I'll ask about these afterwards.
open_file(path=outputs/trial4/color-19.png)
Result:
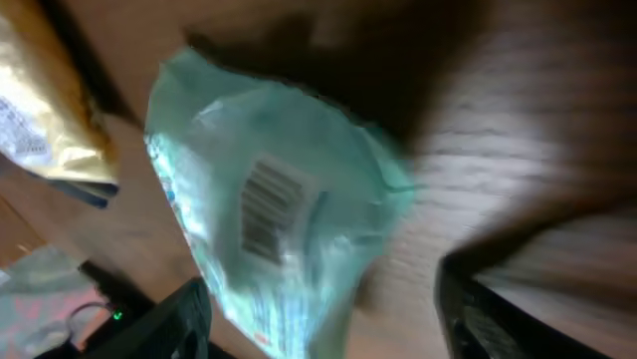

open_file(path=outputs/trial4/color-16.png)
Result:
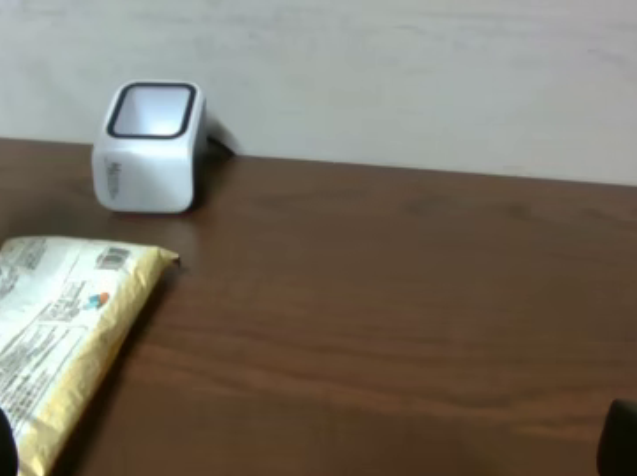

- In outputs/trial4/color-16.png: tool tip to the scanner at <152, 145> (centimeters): 43.1
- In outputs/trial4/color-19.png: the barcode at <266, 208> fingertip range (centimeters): 3.9
